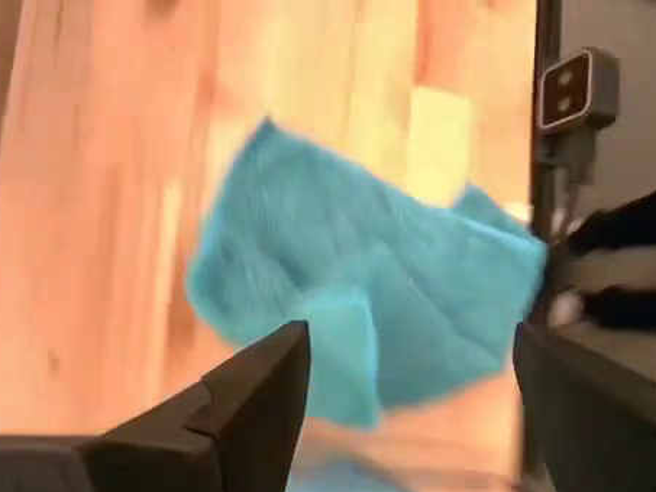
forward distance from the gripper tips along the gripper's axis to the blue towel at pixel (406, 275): 17.6 cm
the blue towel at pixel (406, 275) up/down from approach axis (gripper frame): down: 5.1 cm
